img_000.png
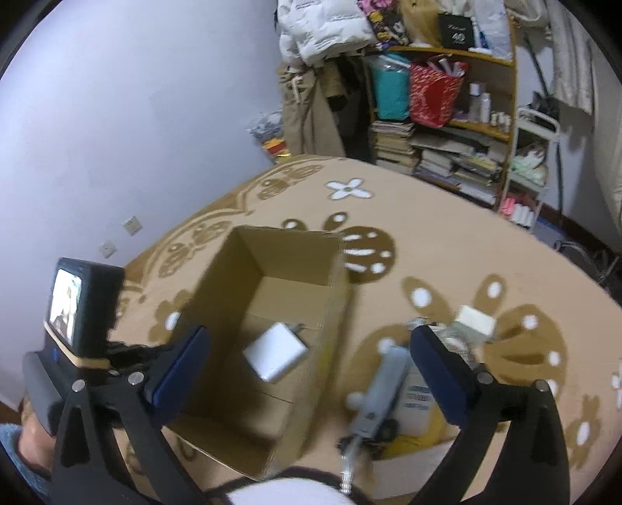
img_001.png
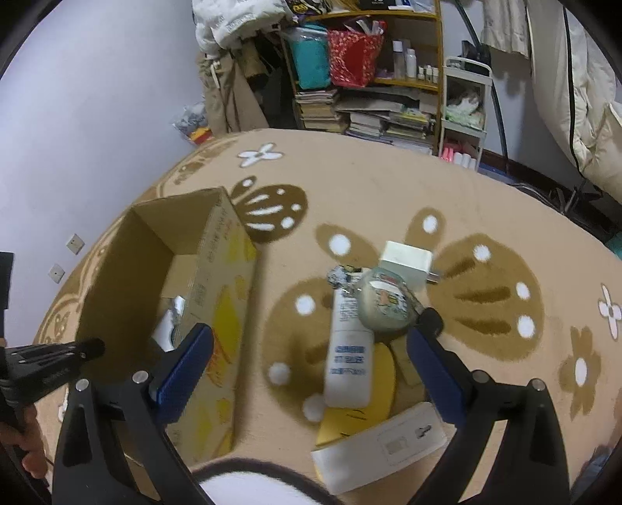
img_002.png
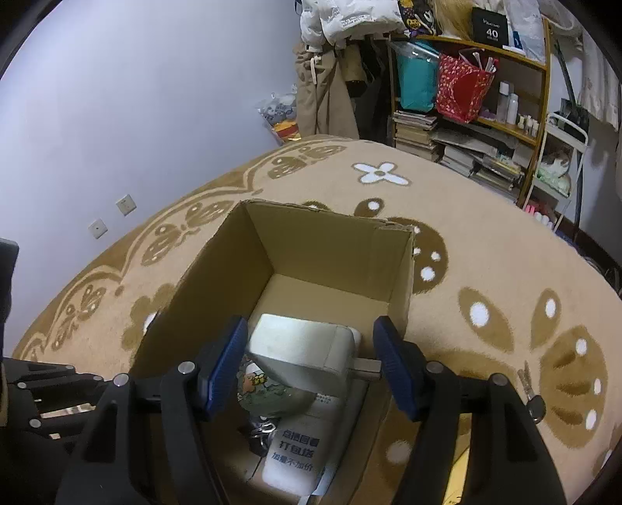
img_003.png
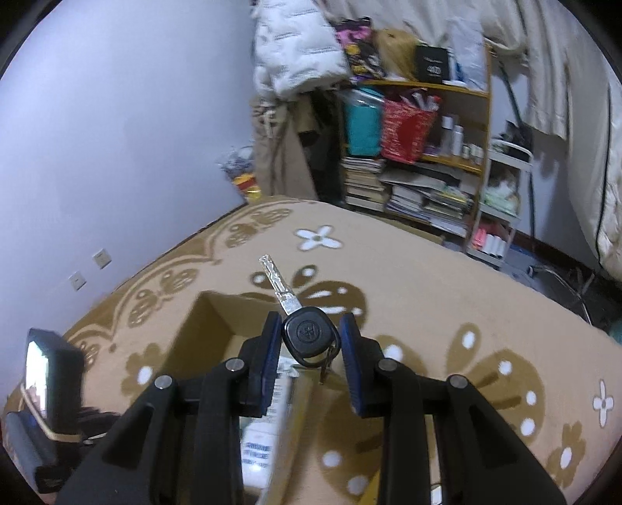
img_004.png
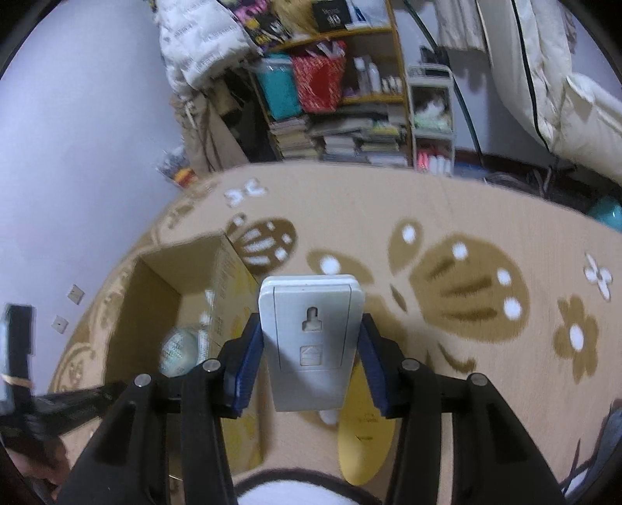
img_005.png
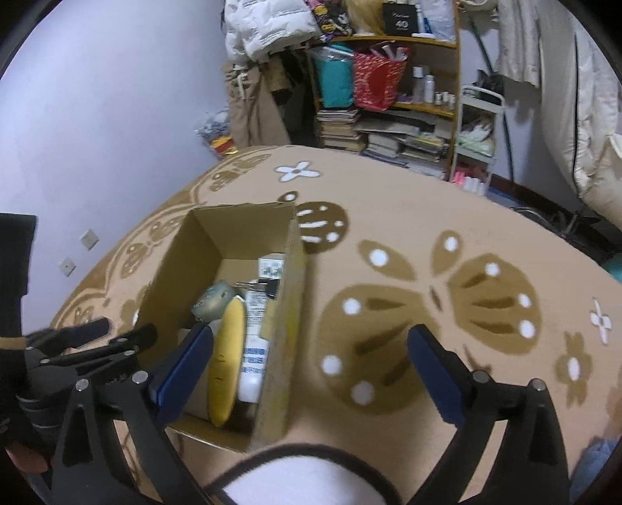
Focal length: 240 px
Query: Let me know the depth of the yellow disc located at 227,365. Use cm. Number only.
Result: 21.1
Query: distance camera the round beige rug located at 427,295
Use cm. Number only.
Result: 27.9
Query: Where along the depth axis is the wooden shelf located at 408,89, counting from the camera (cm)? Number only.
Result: 82.1
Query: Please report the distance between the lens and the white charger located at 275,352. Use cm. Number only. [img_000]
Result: 26.2
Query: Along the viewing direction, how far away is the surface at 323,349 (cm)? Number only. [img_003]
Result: 10.8
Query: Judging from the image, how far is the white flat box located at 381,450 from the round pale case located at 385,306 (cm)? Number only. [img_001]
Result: 12.5
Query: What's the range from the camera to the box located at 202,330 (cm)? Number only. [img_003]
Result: 27.0
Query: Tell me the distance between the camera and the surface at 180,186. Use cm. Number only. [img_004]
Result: 117.7
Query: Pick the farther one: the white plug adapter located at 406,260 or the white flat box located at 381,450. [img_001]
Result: white plug adapter
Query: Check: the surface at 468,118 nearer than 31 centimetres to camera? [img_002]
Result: no
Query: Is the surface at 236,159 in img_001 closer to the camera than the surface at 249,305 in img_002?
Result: no
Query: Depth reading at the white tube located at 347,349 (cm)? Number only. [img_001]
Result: 19.3
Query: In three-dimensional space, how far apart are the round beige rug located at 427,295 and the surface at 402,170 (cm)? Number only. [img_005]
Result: 30.1
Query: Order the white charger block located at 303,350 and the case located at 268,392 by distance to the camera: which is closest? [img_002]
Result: white charger block
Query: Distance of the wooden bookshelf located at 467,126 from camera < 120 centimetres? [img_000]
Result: yes
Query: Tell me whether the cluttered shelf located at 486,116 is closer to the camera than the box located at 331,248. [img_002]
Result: no
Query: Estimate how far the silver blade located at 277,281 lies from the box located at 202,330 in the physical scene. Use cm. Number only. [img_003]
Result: 19.1
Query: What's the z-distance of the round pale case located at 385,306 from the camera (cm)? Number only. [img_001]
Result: 19.2
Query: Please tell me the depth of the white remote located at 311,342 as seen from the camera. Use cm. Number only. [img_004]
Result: 10.7
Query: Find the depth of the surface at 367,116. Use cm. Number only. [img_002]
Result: 104.7
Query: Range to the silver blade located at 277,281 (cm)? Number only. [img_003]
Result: 13.8
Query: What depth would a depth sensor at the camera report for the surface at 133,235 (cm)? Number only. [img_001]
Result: 23.3
